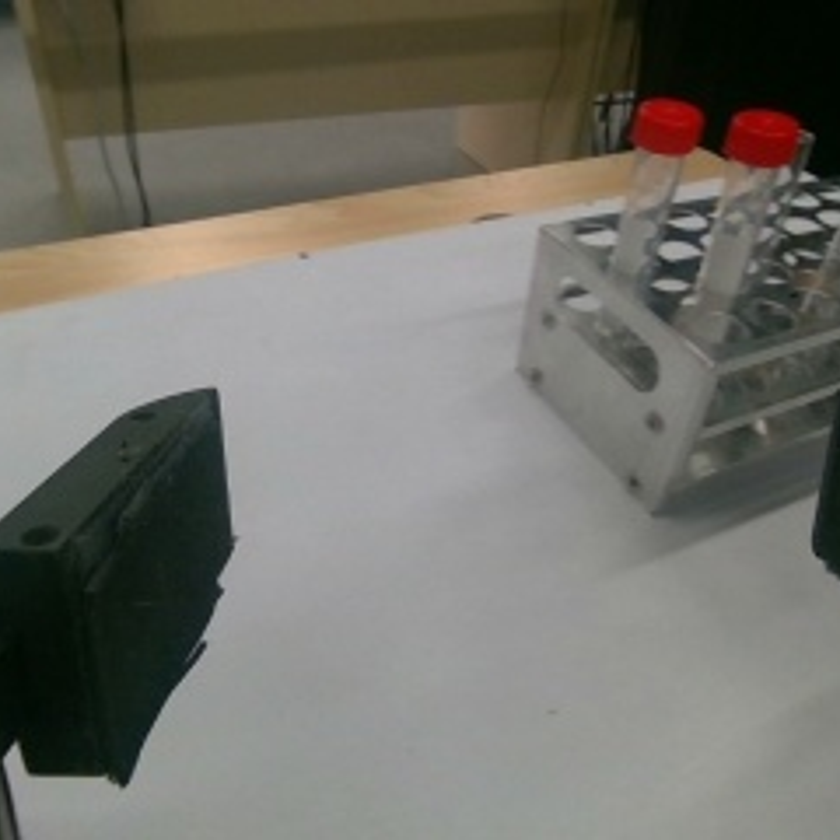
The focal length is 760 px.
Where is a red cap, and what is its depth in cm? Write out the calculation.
Pixel: (761, 145)
Edges: (726, 138), (796, 138)
Apparent span = 796 - 726 = 70 px
Physical span ≈ 2.1 cm
Distance = focal length · physical span / apparent span = 760 · 2.1 / 70 = 22.8 cm
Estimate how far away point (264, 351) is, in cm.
35.1
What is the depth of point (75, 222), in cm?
150.2
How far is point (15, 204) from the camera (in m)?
1.876
